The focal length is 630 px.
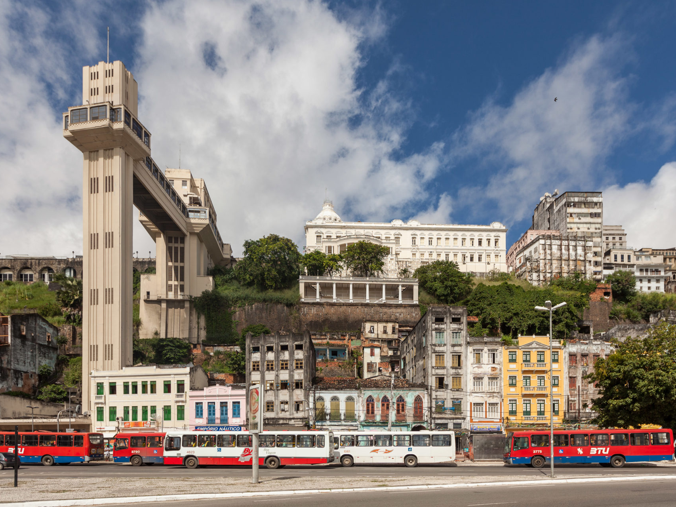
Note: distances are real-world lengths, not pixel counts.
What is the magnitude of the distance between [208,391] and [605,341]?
138ft

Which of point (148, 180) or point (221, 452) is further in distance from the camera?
point (148, 180)

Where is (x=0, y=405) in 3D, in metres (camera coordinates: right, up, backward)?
(-33.23, -14.95, -62.65)

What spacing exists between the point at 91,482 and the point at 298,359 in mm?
33760

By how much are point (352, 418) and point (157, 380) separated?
2007cm

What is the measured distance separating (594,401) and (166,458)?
111ft

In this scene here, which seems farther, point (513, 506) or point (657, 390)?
point (657, 390)

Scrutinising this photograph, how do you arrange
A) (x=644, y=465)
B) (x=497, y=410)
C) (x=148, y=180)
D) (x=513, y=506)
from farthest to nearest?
(x=148, y=180) > (x=497, y=410) > (x=644, y=465) > (x=513, y=506)

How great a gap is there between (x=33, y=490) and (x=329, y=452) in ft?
63.7

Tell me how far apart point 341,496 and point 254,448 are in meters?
6.31

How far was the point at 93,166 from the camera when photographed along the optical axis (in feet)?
236

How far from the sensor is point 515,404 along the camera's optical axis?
63.1 m

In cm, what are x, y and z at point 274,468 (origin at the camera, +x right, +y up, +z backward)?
(-407, -1387, -4048)

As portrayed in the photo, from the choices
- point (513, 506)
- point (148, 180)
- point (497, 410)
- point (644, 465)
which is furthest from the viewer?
point (148, 180)

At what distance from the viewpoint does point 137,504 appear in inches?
934

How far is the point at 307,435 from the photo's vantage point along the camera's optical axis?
41.6 metres

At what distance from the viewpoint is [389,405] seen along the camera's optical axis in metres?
61.9

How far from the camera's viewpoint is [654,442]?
4055 cm

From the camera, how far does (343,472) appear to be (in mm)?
37658

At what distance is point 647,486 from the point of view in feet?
92.4

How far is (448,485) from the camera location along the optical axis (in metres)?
28.6

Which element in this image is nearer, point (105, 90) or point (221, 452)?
point (221, 452)

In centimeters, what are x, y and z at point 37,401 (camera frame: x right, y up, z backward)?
(-3246, -1597, -6861)
